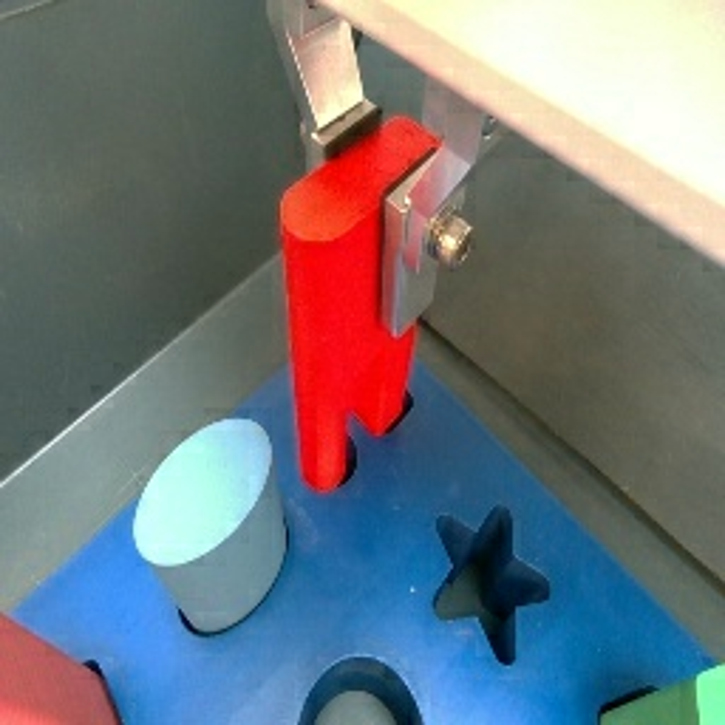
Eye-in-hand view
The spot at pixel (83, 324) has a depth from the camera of 24.3 cm.
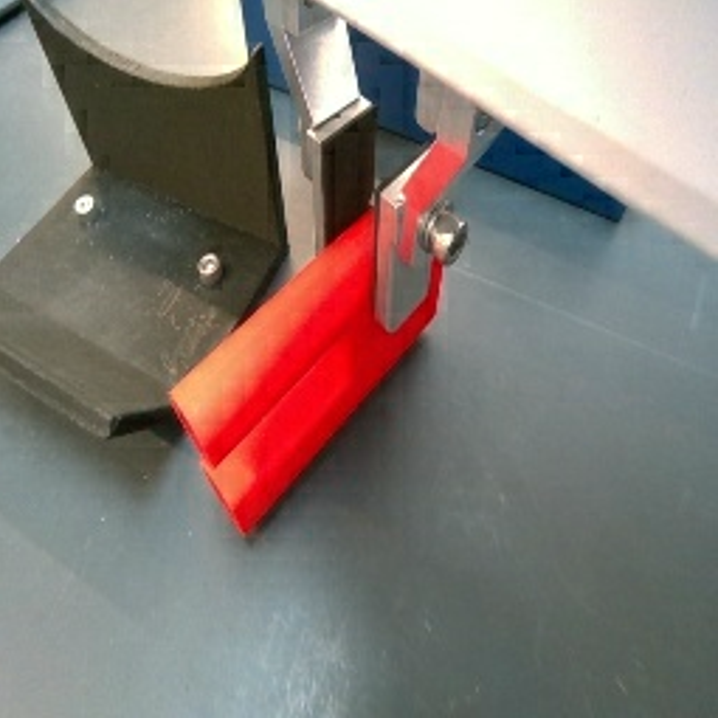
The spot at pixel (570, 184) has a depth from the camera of 22.5 cm.
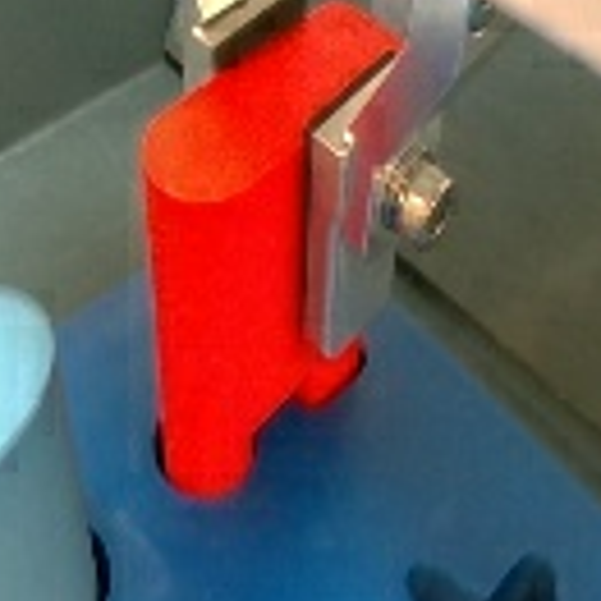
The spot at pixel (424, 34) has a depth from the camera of 10.5 cm.
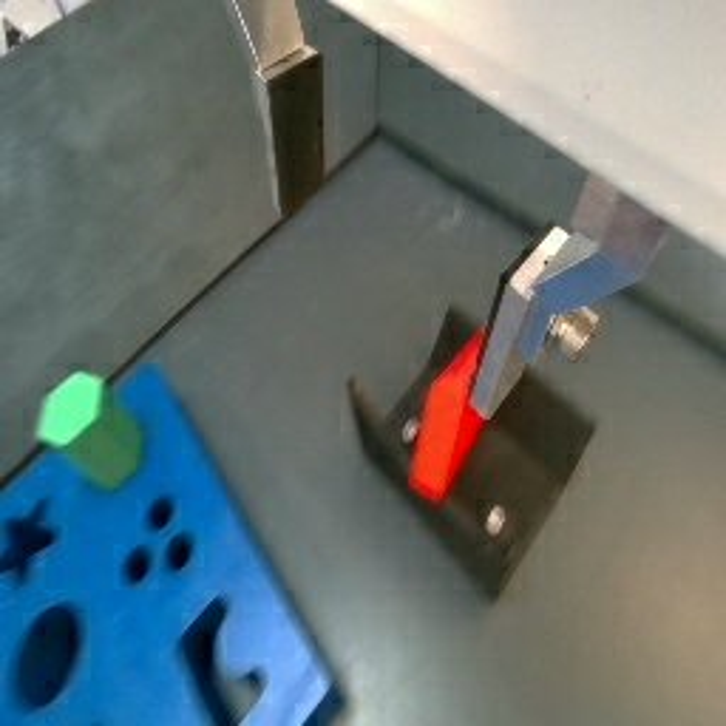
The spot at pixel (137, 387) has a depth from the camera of 33.6 cm.
